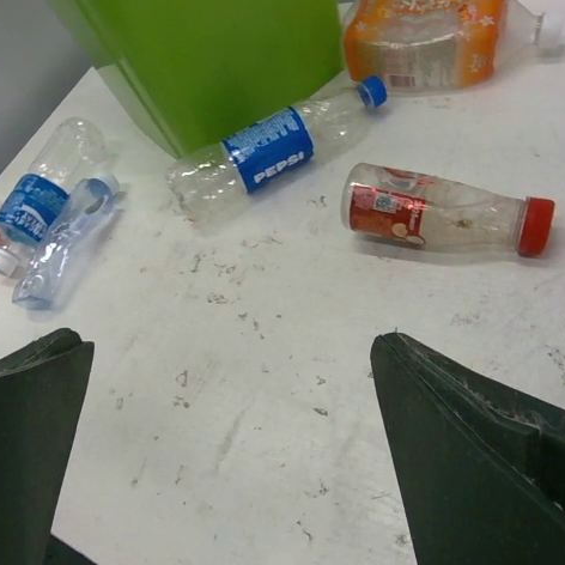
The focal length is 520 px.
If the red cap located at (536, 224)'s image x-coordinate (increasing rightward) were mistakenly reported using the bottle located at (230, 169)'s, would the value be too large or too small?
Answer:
too small
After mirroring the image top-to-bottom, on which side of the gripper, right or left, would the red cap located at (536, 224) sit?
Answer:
right
